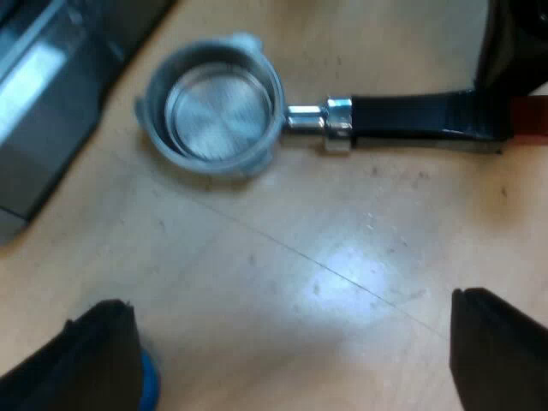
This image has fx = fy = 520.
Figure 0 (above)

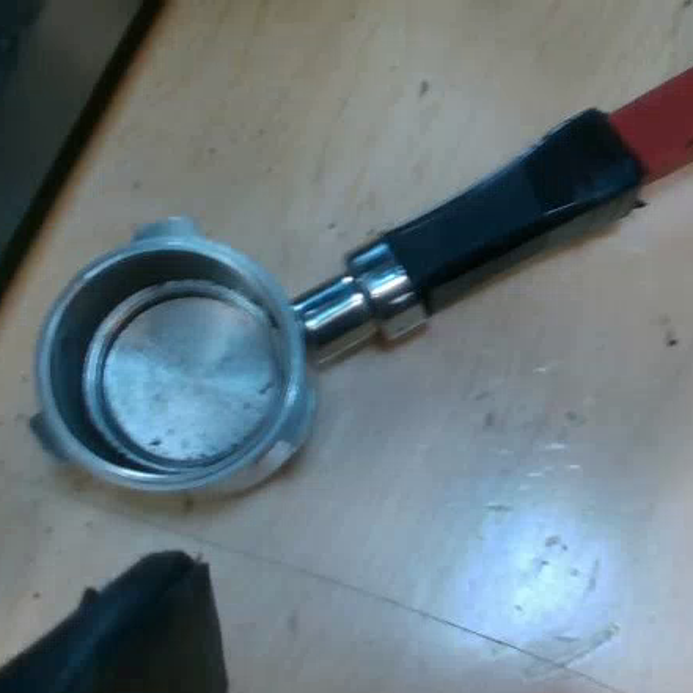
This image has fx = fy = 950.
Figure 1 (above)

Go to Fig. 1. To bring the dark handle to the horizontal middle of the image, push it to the left.
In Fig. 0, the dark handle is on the right.
